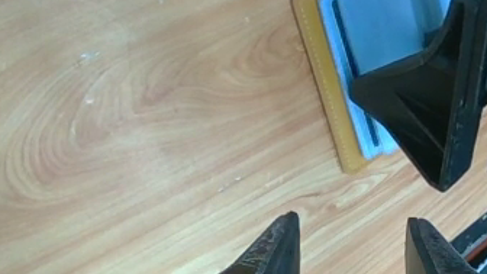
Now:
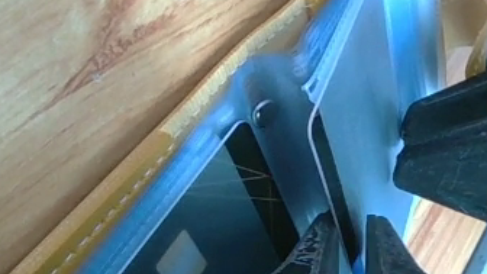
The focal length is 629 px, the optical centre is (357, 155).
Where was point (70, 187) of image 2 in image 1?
out of view
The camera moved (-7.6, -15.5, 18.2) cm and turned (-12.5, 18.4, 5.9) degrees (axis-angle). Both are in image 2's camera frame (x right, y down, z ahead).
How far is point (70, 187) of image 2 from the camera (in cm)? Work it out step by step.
Match in image 1: out of view, so can't triangulate
Depth ≈ 9.7 cm
